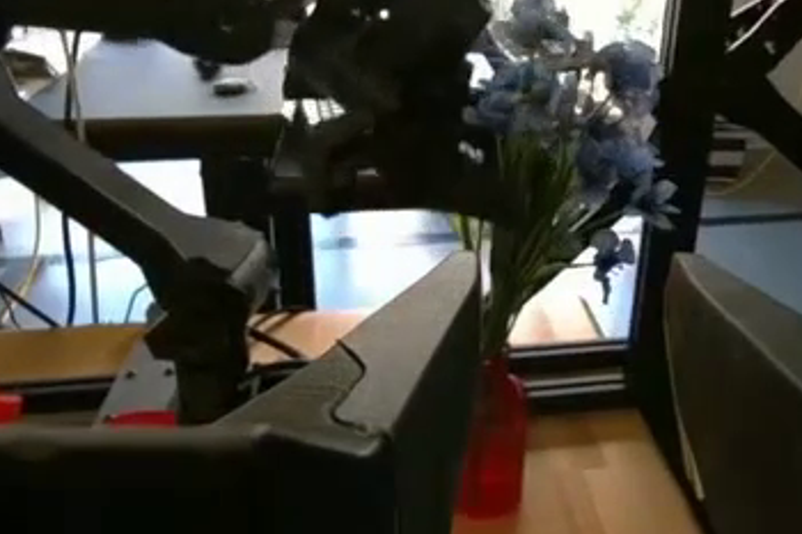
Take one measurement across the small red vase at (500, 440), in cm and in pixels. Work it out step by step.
Real span: about 10.2 cm
Edge pixels: (485, 516), (513, 376)
Span in the image = sqrt((513 - 485)^2 + (516 - 376)^2) = 143 px
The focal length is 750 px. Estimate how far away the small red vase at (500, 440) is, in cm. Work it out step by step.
Depth = focal length * real span / span in the image = 750 * 10.2 / 143 = 53.5 cm
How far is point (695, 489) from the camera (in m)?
0.558
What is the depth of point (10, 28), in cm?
47.9
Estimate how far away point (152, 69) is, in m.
1.002
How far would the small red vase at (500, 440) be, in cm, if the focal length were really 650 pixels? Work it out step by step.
Depth = focal length * real span / span in the image = 650 * 10.2 / 143 = 46.4 cm
